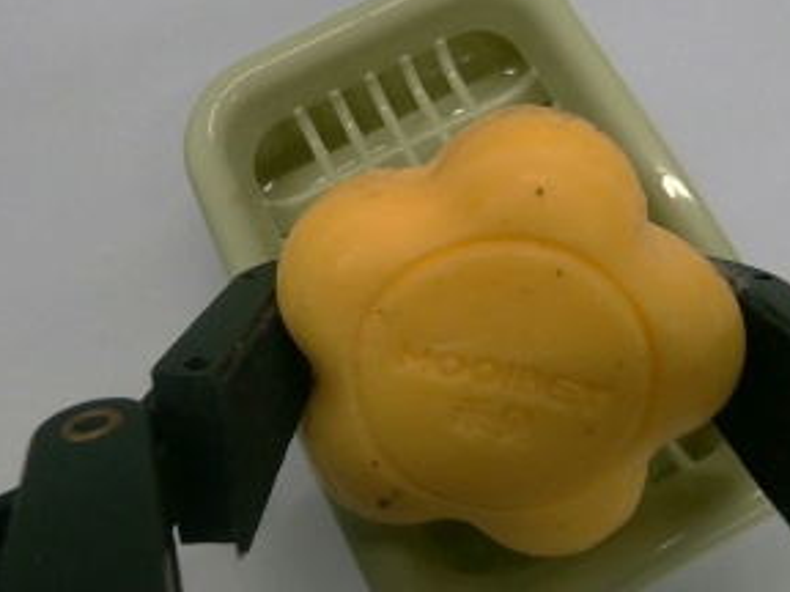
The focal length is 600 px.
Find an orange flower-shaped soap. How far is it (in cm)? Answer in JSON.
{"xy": [511, 346], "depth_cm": 6.8}
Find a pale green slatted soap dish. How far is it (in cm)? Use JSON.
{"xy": [404, 86], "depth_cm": 13.7}
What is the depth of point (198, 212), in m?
0.15
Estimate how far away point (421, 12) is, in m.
0.13
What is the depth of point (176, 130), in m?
0.16
